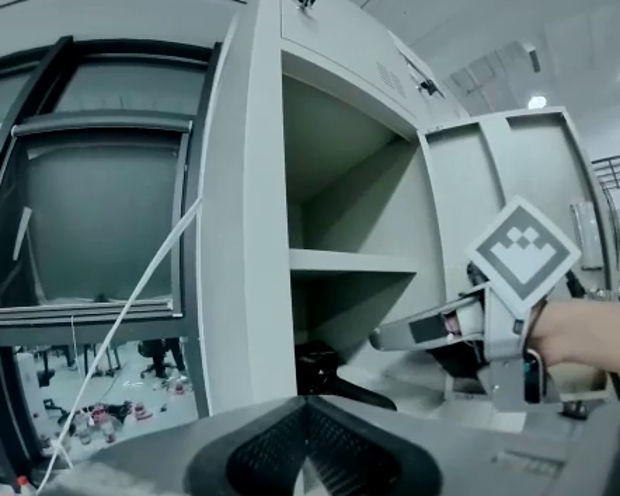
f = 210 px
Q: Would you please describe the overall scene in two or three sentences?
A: A pale cabinet stands open in an indoor space, revealing its interior compartments and a dark object in the lower one. To the left is a dark-framed window with a white cord running diagonally in front of it, and various items are visible on the floor beyond. On the right, a person's arm is seen with a gripper-like device that carries a diamond-oriented patterned marker.
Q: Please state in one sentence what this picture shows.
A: The picture shows an open, pale metal cabinet beside a dark-framed window, with a hand-held device bearing a square black-and-white style marker on the right.
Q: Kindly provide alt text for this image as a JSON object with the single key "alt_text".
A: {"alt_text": "Wide-angle view of an open pale cabinet next to a dark-framed window, with a gripper device carrying a patterned marker at the right."}
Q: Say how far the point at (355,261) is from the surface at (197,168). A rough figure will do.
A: approximately 79 centimeters
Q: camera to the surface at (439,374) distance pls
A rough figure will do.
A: approximately 26 centimeters
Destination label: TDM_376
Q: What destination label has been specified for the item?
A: TDM_376
